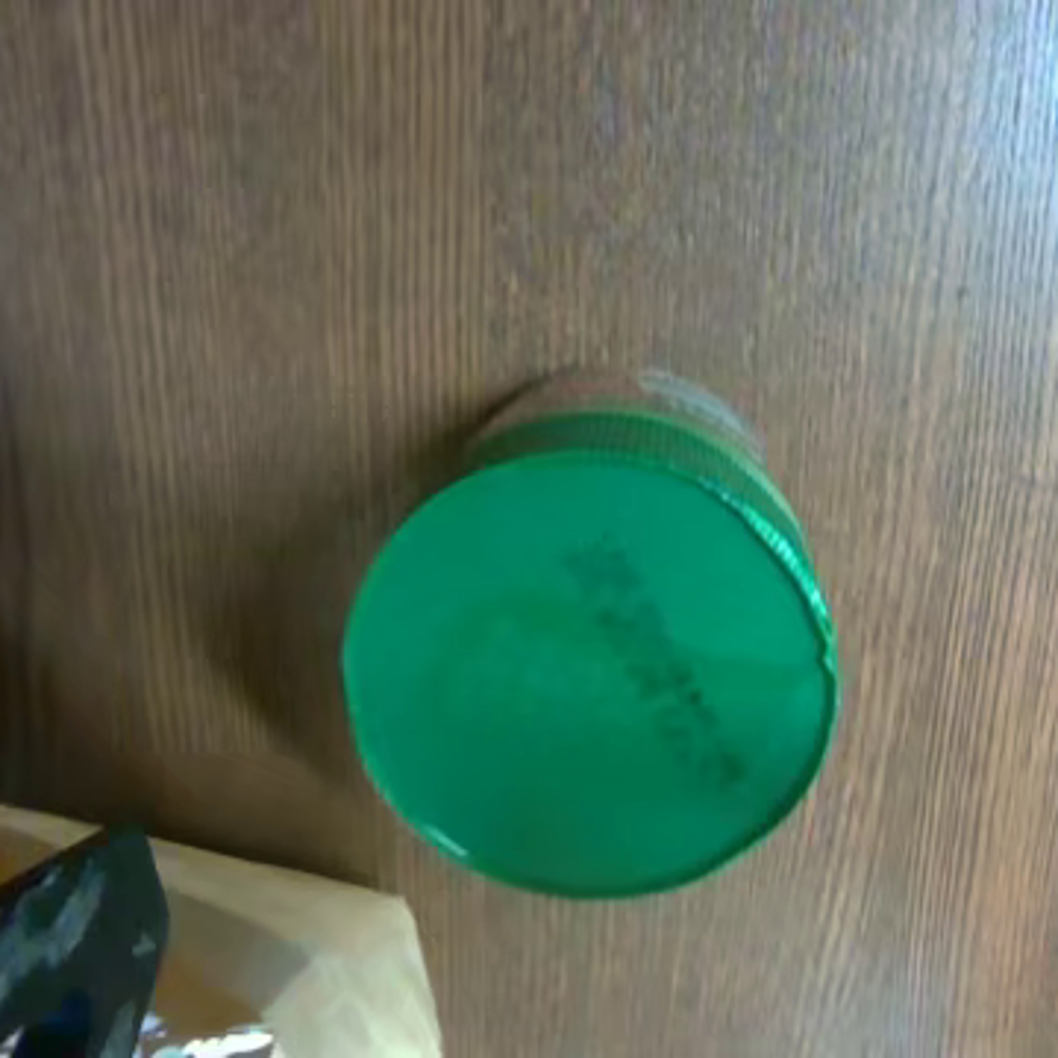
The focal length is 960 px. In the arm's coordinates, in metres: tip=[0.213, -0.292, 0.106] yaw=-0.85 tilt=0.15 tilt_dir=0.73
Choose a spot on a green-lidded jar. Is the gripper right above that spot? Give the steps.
Green-lidded jar: at (592, 648)
Spot straight below the gripper: (665, 717)
Error right in the image ≈ -0.010 m
Error up in the image ≈ 0.010 m
Image right, in the arm's axes = (cos(yaw), sin(yaw)) = (cos(-0.85), sin(-0.85)) = (0.660, -0.751)
Image up, in the arm's axes = (-sin(yaw), cos(yaw)) = (0.751, 0.660)
Move = error right × image right + error up × image up = -0.010 × (0.660, -0.751) + 0.010 × (0.751, 0.660) = (0.001, 0.014) m
Goal = tip + move = (0.213, -0.292) + (0.001, 0.014) = (0.214, -0.278) m
Distance to move = √(0.001² + 0.014²) = 0.014 m
Lined up (within 0.02 m)? 0.014 < 0.02, so yes
